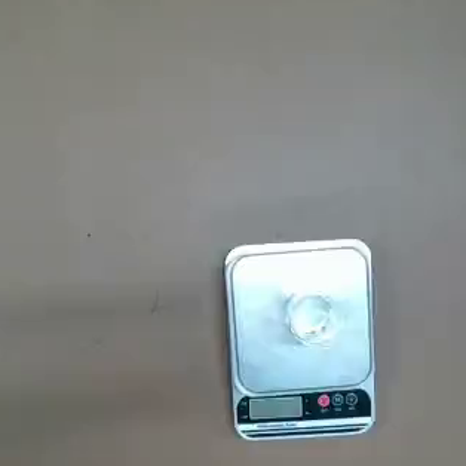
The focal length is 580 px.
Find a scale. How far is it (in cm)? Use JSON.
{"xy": [297, 296], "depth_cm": 56.7}
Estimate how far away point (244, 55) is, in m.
0.568
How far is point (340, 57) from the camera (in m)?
0.567
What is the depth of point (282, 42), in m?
0.566
